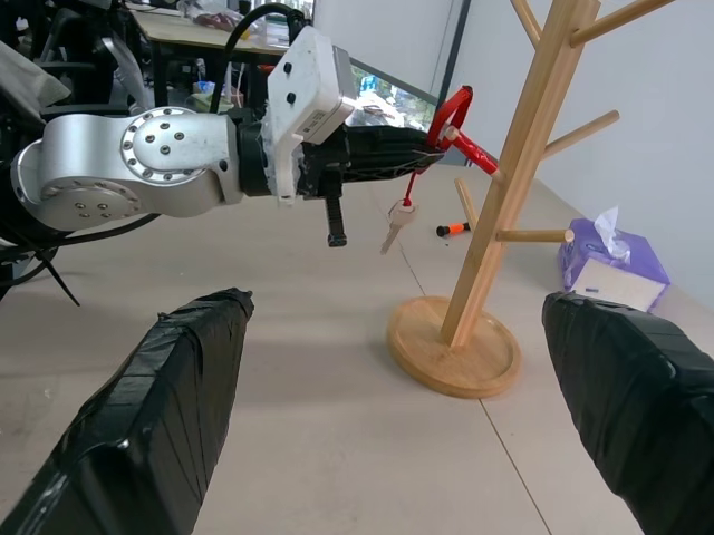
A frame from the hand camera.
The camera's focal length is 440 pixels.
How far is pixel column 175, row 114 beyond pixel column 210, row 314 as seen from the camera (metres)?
about 0.180 m
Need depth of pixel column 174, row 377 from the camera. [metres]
about 0.065 m
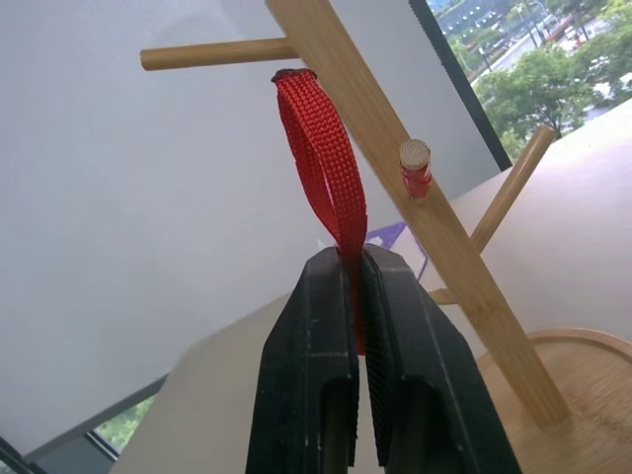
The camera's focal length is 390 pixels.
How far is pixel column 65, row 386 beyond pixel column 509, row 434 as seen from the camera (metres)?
about 0.615 m
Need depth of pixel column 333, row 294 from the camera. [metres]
about 0.075 m
